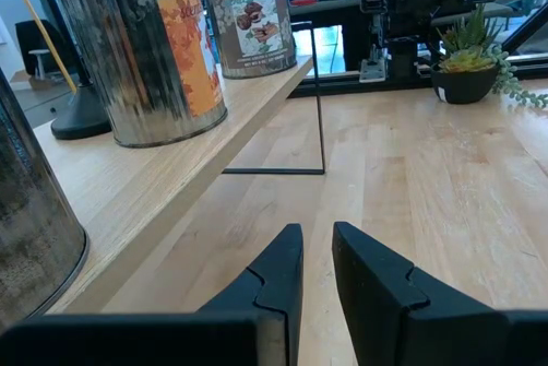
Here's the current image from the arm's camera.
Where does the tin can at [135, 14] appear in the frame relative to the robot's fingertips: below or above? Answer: above
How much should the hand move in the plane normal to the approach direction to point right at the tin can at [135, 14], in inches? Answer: left 3 inches, up 3 inches
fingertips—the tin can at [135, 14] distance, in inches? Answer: 6 inches
